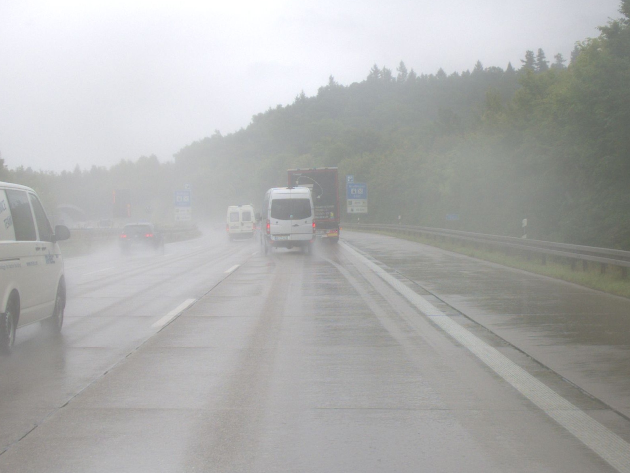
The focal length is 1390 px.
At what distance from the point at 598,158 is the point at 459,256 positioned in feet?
48.2

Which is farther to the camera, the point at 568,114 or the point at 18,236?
the point at 568,114

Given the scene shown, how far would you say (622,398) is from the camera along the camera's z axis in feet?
37.3

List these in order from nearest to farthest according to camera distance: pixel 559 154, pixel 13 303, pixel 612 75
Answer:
pixel 13 303 < pixel 612 75 < pixel 559 154

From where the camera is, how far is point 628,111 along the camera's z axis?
143 ft

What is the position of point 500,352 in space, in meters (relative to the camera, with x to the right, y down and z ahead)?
(2.00, 1.25, 15.03)

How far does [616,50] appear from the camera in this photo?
50346 mm

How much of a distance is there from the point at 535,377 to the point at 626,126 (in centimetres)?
3719

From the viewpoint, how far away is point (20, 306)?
14619mm

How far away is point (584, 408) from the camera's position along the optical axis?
35.7ft

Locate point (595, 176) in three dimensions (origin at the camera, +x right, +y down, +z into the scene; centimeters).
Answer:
(1074, -228, 5311)

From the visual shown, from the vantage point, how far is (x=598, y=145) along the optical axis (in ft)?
165

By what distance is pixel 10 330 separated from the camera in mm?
14121

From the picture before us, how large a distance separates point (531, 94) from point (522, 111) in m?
0.97

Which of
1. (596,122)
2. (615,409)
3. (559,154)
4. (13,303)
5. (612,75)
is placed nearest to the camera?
(615,409)

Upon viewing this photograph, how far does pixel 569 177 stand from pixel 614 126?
321 inches

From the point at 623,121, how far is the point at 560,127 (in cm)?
504

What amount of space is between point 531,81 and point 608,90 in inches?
665

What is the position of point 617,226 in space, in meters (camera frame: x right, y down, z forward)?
(10.57, -0.35, 48.56)

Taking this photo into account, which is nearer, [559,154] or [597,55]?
[597,55]

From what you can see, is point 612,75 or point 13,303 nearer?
point 13,303

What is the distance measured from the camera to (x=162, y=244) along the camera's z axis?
197 feet

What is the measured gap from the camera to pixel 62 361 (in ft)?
42.9
